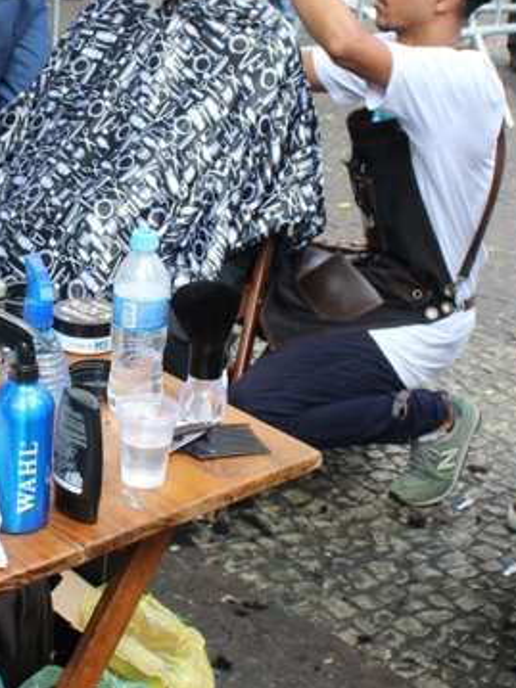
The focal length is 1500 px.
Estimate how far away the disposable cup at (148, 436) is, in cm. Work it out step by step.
Endpoints: (142, 395), (151, 492)
Actual span ~ 16.6 cm
Span in pixels = sqrt((151 - 142)**2 + (492 - 395)**2) = 97 px
Distance from the camera = focal length * actual span / span in pixels = 1500 * 16.6 / 97 = 256.7 cm
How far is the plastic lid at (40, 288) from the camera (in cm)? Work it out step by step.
Endpoints: (39, 253), (37, 331)
Actual span ~ 14.7 cm
Span in pixels = sqrt((39 - 37)**2 + (331 - 253)**2) = 78 px
Distance from the camera = focal length * actual span / span in pixels = 1500 * 14.7 / 78 = 282.7 cm
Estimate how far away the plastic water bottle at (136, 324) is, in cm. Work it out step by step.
Endpoints: (145, 224), (138, 399)
Actual span ~ 33.3 cm
Span in pixels = sqrt((145 - 138)**2 + (399 - 224)**2) = 175 px
Distance from the camera = focal length * actual span / span in pixels = 1500 * 33.3 / 175 = 285.4 cm
